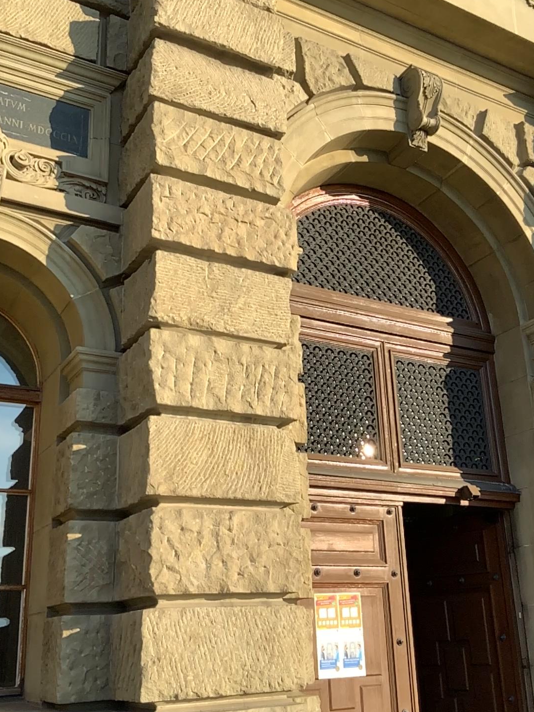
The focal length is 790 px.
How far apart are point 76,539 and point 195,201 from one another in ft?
7.01

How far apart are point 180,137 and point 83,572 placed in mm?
2676

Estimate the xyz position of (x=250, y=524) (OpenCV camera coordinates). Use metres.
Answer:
(-0.09, 0.95, 4.43)

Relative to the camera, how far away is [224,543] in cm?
432

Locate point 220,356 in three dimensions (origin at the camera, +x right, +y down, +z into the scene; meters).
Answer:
(-0.27, 0.01, 4.68)

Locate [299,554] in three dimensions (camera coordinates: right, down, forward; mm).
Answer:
(182, 1123, 4456)

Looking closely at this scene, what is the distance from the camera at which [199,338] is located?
465 cm

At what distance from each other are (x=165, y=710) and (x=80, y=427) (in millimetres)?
1750

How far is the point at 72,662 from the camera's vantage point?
422 cm

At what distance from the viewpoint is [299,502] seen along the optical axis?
15.0 feet

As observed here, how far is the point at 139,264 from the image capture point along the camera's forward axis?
4.81 meters

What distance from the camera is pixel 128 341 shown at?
183 inches

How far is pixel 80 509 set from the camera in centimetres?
458

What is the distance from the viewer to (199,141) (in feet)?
16.6

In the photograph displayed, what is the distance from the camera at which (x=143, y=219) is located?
15.8 feet
